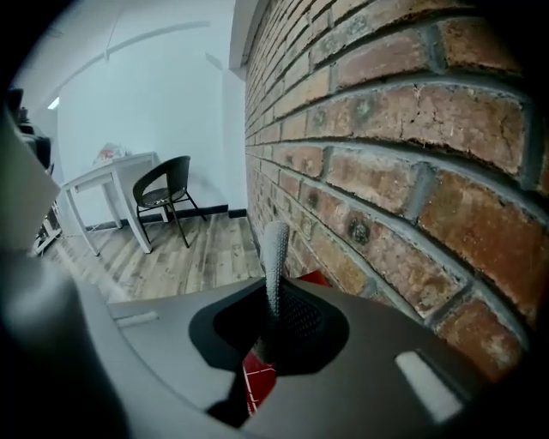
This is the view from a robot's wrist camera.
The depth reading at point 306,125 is 18.7 cm.
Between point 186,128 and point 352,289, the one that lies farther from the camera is point 186,128.
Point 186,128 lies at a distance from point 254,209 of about 101.1 cm.
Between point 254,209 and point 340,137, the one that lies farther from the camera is point 254,209.
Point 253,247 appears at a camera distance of 96.5 cm.
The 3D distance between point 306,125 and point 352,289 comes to 25.2 cm.
